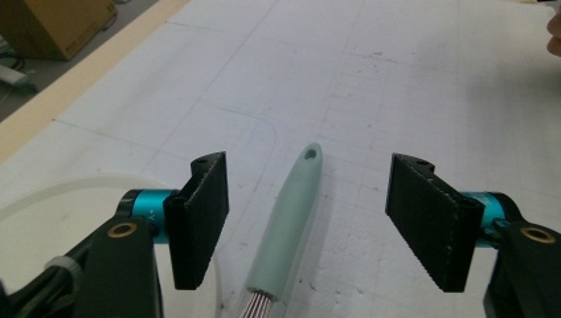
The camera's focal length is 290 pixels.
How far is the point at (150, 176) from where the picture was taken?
about 0.240 m
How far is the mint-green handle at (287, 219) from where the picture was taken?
about 0.188 m
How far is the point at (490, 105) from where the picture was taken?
about 0.284 m
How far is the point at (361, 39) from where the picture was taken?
about 0.368 m
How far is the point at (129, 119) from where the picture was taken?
about 0.284 m
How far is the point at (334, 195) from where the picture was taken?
about 0.224 m
